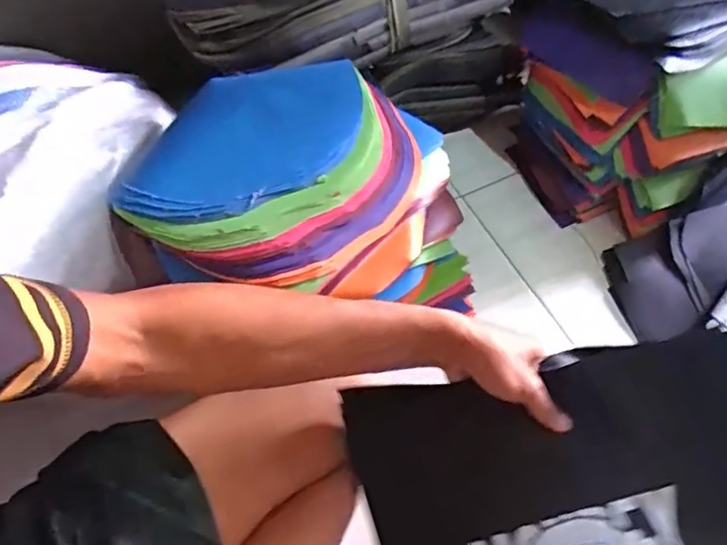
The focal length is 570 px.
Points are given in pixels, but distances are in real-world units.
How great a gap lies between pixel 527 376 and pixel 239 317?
0.23m

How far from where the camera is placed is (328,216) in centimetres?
51.3

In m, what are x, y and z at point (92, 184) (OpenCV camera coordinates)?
(-0.257, -0.086, 0.554)

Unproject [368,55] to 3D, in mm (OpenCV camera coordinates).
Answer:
(7, -280, 709)

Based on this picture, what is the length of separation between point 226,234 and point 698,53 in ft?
1.75

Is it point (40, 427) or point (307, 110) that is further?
point (40, 427)

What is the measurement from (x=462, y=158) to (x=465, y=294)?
231mm

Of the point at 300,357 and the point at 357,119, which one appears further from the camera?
the point at 357,119

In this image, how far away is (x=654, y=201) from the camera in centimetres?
68.3

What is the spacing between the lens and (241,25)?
0.67 meters

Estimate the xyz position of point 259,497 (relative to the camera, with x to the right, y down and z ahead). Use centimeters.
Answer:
(-8.8, 19.1, 51.0)

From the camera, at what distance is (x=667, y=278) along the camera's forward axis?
26.30 inches

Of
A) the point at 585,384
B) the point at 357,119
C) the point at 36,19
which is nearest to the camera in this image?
the point at 585,384

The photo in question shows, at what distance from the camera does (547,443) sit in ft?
1.66

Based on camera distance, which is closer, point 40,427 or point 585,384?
point 585,384

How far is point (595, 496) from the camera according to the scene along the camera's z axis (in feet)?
1.68

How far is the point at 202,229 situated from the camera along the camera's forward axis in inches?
19.52

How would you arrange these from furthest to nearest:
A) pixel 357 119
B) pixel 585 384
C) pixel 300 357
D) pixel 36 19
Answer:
1. pixel 36 19
2. pixel 357 119
3. pixel 585 384
4. pixel 300 357

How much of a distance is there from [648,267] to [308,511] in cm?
47.3

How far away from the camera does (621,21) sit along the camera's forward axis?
59.0 cm

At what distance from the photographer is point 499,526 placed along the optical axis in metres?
0.52

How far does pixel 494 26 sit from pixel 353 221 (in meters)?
0.43

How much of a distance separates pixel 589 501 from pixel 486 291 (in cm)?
26.4
